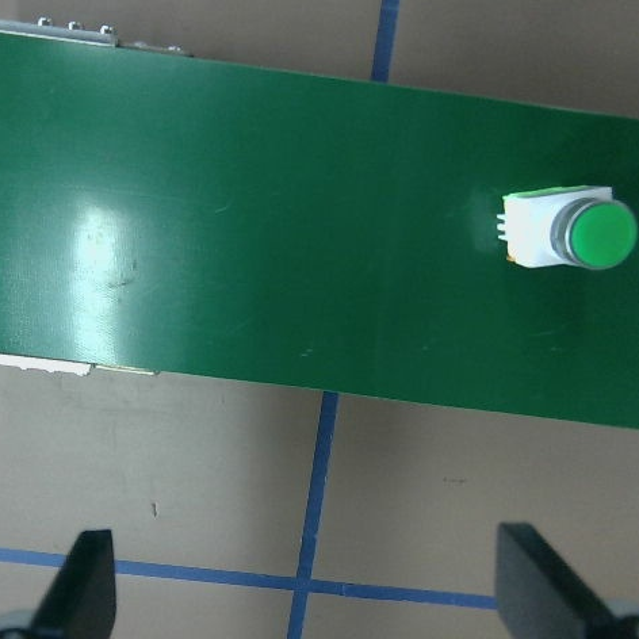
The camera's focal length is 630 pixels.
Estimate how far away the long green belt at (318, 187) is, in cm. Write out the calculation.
Actual size ~ 14.8 cm
Edges: (296, 384), (331, 79)
Size in pixels = sqrt((331 - 296)**2 + (384 - 79)**2) = 307 px
Distance = focal length * actual size / size in pixels = 630 * 14.8 / 307 = 30.4 cm
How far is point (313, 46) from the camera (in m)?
0.349
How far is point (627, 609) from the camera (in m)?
0.420
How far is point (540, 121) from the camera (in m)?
0.294
